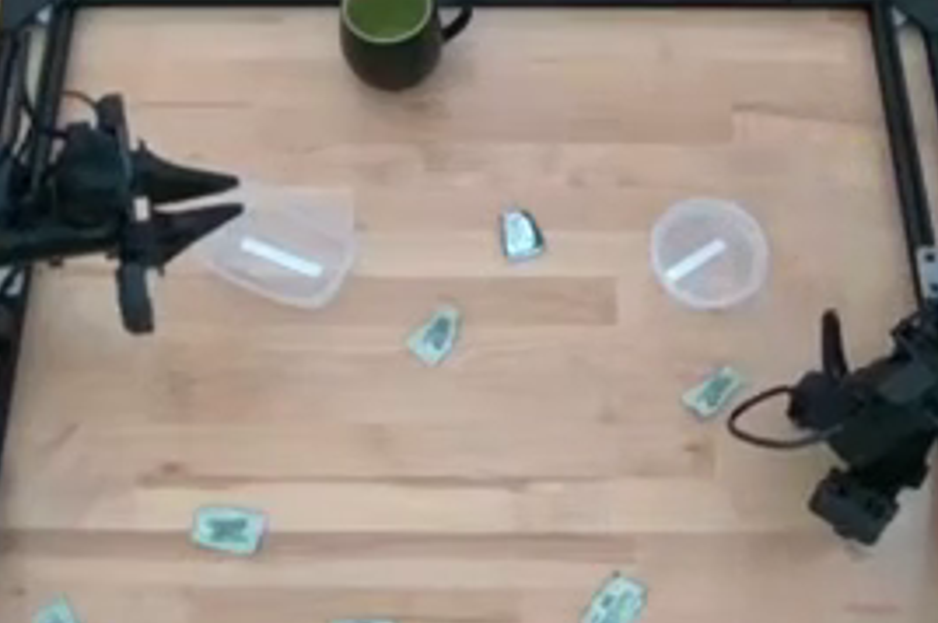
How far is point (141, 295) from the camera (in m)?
0.768
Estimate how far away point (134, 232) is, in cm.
80.2
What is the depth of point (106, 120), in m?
0.838
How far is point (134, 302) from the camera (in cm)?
76.5
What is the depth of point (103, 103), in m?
0.847
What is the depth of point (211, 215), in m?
0.831
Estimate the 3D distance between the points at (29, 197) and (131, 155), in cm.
8.3
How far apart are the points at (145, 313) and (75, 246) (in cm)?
8.0
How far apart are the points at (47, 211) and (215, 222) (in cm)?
11.9
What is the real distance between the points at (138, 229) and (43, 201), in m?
0.069
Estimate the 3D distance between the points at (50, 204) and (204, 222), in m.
0.109
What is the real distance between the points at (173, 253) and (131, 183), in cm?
6.2
